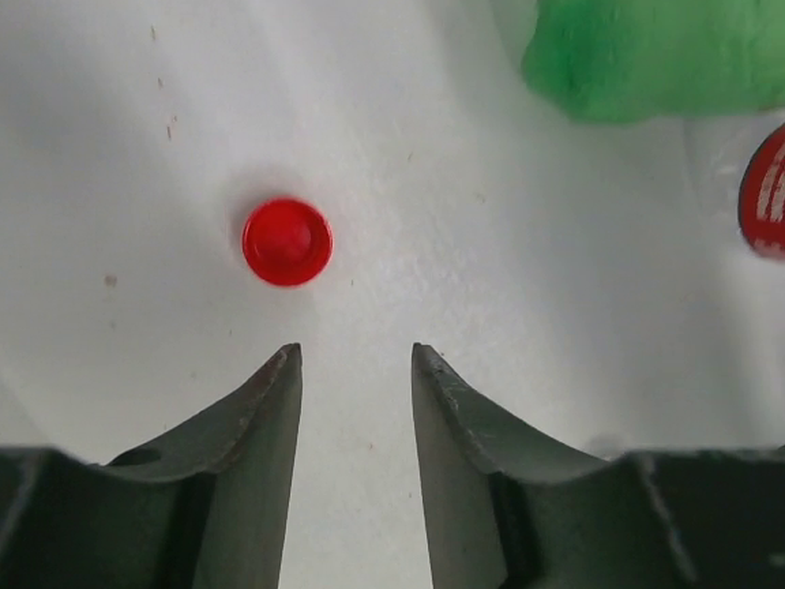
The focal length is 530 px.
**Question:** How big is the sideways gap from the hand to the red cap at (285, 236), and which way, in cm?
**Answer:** Close to 2.7 centimetres to the left.

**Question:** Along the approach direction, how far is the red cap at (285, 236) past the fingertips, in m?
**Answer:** The red cap at (285, 236): 0.063 metres.

